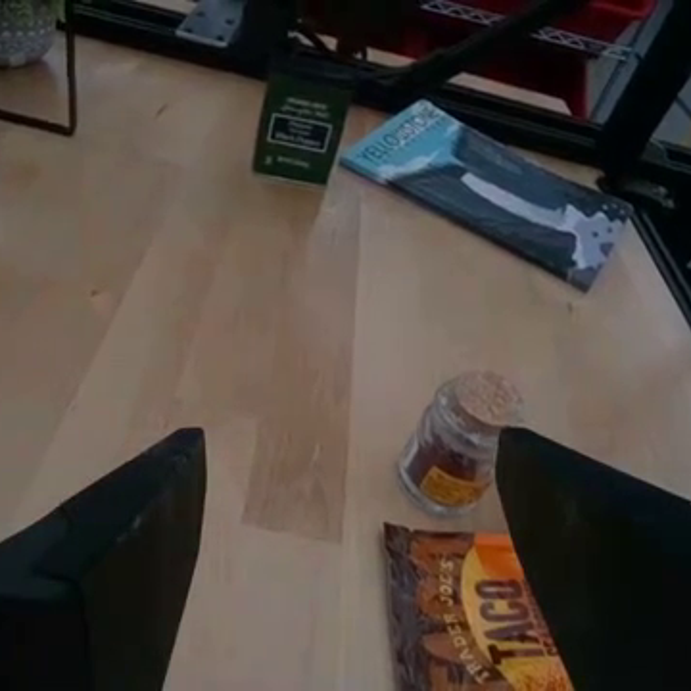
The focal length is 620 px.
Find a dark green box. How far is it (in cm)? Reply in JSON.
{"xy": [304, 114], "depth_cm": 43.8}
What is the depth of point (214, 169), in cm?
45.4
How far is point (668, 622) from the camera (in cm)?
6.4
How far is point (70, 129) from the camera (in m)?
0.446
